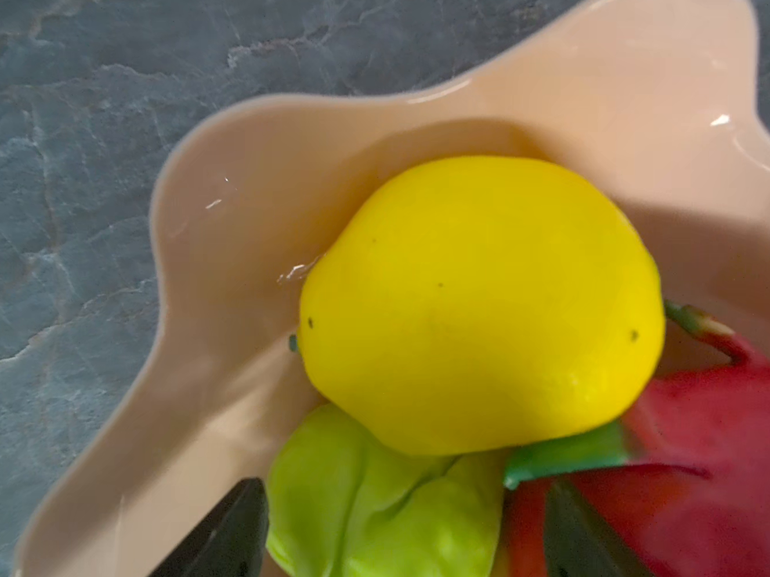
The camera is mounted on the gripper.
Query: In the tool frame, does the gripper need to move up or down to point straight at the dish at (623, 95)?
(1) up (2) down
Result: (1) up
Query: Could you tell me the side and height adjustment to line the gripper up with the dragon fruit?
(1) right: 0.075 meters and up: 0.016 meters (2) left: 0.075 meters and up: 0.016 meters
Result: (1) right: 0.075 meters and up: 0.016 meters
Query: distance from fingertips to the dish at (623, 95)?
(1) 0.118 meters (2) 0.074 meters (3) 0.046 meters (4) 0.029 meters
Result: (1) 0.118 meters
